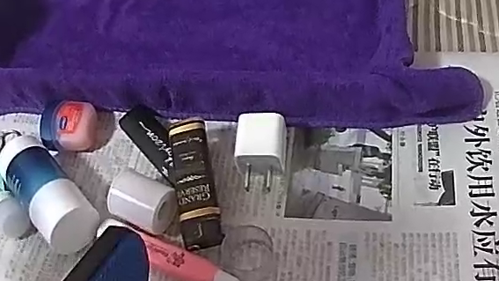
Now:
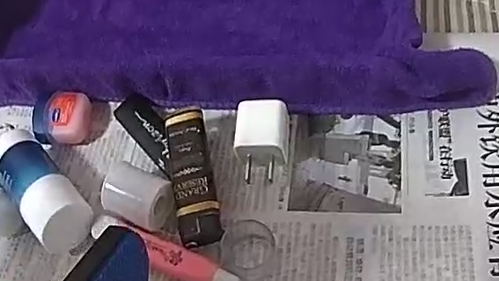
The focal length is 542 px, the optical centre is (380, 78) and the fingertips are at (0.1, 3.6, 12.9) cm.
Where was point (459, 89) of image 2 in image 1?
[448, 105]
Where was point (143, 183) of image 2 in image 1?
[147, 189]
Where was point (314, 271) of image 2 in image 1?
[309, 274]
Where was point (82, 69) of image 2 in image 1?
[88, 80]
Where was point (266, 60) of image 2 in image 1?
[265, 75]
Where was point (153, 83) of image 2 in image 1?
[158, 95]
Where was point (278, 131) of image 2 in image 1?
[276, 142]
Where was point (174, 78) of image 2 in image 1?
[178, 91]
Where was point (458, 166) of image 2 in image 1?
[446, 178]
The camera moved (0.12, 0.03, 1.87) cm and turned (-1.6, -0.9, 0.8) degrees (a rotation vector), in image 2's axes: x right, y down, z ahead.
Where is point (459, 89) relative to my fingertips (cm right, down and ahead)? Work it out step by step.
Same point in image 1: (448, 105)
Lens distortion: small
Without the rotation = (448, 105) rotated by (1.6, 0.9, -0.8) degrees = (457, 89)
Shift in x = 457 - 459 = -2 px, too small to triangulate
Depth ≈ 30.5 cm
Right of the camera = (x - centre x) × depth / focal length = (459 - 380) × 30.5 / 542 = 4.4 cm
Down from the camera = (y - centre y) × depth / focal length = (89 - 78) × 30.5 / 542 = 0.6 cm
Offset = (right, down, depth) - fingertips = (4.4, 0.6, 30.5) - (0.1, 3.6, 12.9) = (4.3, -3.0, 17.6) cm
Between the fingers? no
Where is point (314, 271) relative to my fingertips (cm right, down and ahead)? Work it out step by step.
Same point in image 1: (309, 274)
Lens distortion: significant, but it mostly cancels in the depth
Without the rotation = (309, 274) rotated by (1.6, 0.9, -0.8) degrees = (321, 258)
Shift in y = 258 - 271 = -13 px
Pixels from centre = 258 - 78 = 180 px
Depth = (focal length × move down - pixels from centre × move ahead) / shift = (542 × 0.03 - 180 × 1.87) / (-13) = (16.26 - 336.6) / (-13) = -320.34 / (-13) = 24.6 cm
Right of the camera ≈ -3.2 cm
Down from the camera ≈ 9.3 cm
Offset = (right, down, depth) - fingertips = (-3.2, 9.3, 24.6) - (0.1, 3.6, 12.9) = (-3.3, 5.7, 11.7) cm
Between the fingers? no
